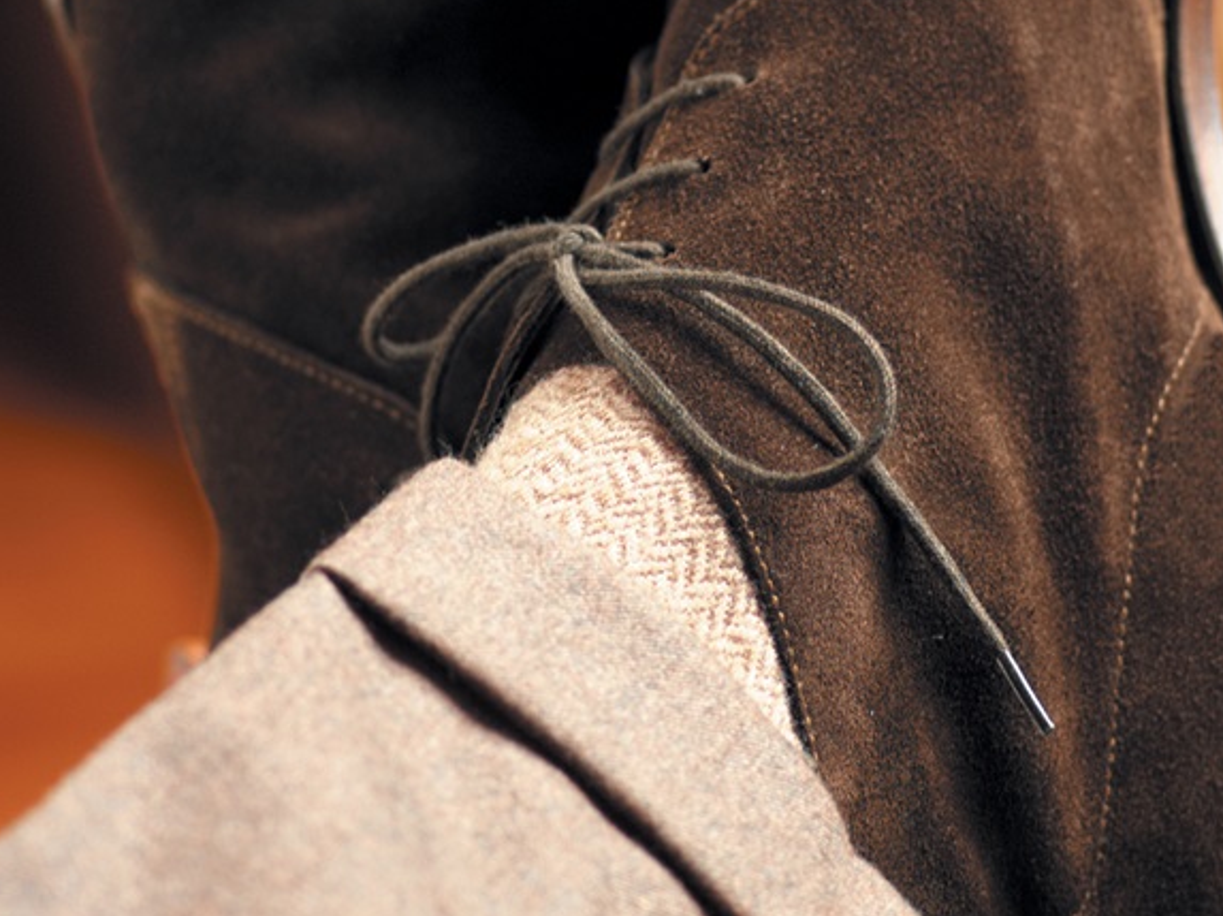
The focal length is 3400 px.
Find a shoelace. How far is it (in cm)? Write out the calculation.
Location: (711, 299)
Endpoints: (489, 233), (1046, 716)
Apparent span = sqrt((1046 - 489)^2 + (716 - 233)^2) = 737 px
Physical span: about 9.5 cm
Depth = focal length * physical span / apparent span = 3400 * 9.5 / 737 = 43.8 cm
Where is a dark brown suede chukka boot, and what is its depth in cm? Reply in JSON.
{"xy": [993, 118], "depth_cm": 46.5}
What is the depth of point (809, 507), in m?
0.42
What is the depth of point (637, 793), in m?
0.36
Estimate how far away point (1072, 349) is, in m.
0.46
